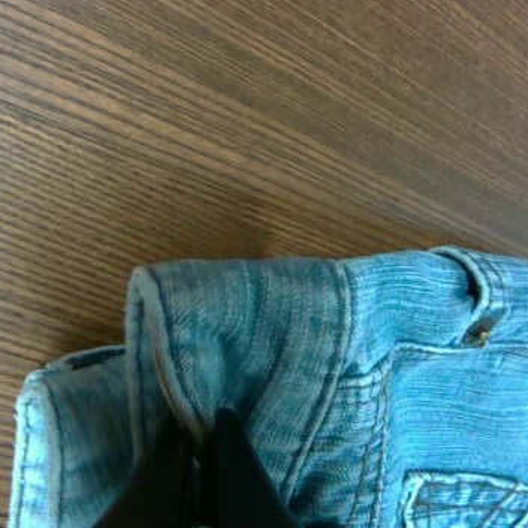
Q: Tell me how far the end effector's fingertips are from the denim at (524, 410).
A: About 14.8 cm
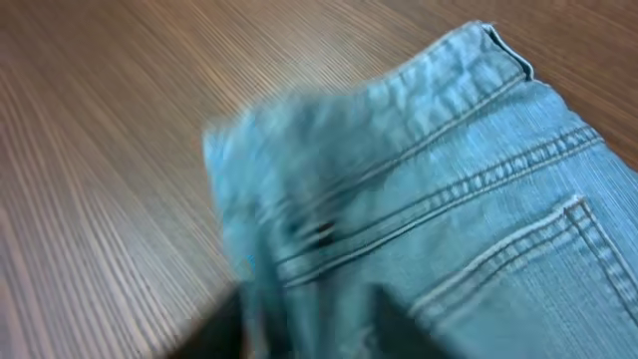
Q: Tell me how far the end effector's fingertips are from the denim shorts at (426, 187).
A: About 12.3 cm
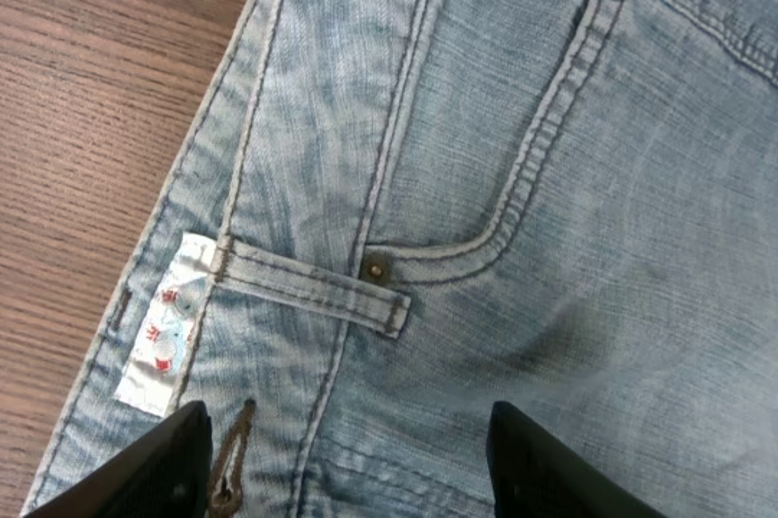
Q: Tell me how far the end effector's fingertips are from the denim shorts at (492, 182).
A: About 9.5 cm
